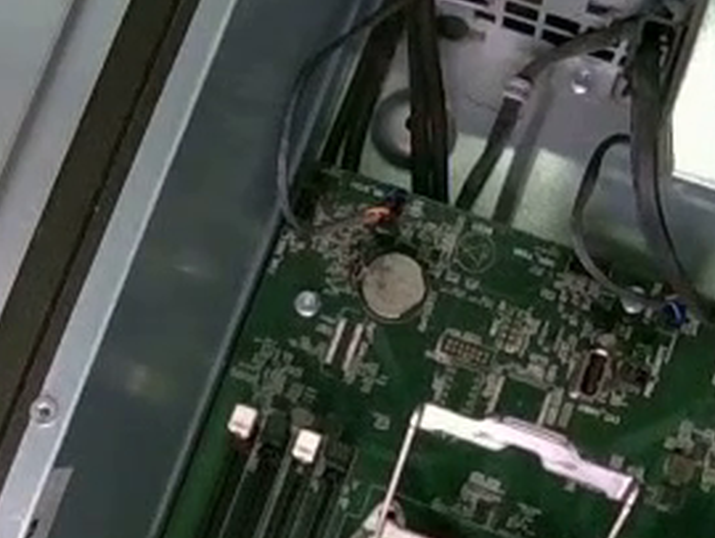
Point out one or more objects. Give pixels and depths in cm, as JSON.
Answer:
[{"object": "cpu cover", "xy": [512, 446], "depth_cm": 32.1}]

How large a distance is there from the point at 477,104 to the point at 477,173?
2.4cm

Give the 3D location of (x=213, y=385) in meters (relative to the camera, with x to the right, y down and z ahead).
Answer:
(-0.044, 0.035, 0.318)

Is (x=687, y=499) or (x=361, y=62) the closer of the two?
(x=687, y=499)

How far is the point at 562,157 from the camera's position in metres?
0.34

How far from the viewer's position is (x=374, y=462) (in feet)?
1.06

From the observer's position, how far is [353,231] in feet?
1.07

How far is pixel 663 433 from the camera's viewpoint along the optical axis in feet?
1.05

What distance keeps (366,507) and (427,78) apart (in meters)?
0.13

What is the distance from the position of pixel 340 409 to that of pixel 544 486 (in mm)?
66

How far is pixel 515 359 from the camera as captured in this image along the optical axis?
32.3cm

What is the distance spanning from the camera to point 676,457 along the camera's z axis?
318 mm

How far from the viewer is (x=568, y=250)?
325 millimetres

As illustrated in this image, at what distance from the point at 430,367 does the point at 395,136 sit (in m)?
0.07

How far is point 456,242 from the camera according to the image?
0.33 meters

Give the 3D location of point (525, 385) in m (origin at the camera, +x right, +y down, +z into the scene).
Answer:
(0.051, 0.036, 0.322)
